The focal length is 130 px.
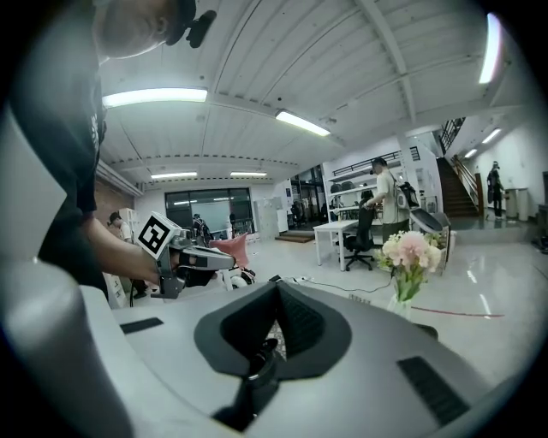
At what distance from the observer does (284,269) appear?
2.45m

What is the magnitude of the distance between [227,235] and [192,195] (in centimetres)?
215.5

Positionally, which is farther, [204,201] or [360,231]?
[204,201]

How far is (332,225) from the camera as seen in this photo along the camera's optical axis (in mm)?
2275

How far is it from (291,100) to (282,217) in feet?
15.04

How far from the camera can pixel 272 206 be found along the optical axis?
569.2 centimetres

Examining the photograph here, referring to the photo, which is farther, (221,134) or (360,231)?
(221,134)

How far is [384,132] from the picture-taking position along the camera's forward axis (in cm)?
221.7

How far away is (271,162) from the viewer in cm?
404.2

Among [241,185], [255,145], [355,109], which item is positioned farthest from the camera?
[241,185]

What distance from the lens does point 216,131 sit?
6.858 feet

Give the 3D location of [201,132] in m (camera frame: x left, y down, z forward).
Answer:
(1.444, -1.681, 1.989)

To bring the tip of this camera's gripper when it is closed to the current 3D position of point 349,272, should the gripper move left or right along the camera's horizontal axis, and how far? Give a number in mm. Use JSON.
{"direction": "right", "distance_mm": 1161}

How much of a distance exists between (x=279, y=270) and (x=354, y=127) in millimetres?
3598

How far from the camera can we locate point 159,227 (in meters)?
0.18

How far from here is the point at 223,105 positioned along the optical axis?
4.270ft

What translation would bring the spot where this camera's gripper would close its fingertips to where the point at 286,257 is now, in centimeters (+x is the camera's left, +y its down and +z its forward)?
(-23.4, 87.2, 304.7)

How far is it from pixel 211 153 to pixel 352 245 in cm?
366.3

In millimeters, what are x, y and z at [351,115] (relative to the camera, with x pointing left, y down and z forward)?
(-1479, -2100, 1955)

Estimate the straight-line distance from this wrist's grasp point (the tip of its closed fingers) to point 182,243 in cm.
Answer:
21.2

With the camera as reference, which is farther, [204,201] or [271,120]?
[204,201]

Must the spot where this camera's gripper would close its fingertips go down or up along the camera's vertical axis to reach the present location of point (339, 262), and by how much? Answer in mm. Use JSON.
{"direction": "down", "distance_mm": 754}

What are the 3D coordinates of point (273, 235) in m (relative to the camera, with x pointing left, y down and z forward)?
(0.165, 0.696, 5.702)

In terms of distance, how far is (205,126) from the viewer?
185.8cm

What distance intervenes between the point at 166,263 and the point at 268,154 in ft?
12.74

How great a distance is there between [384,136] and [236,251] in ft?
13.60

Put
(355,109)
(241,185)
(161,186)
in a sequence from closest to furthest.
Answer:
(355,109) < (161,186) < (241,185)
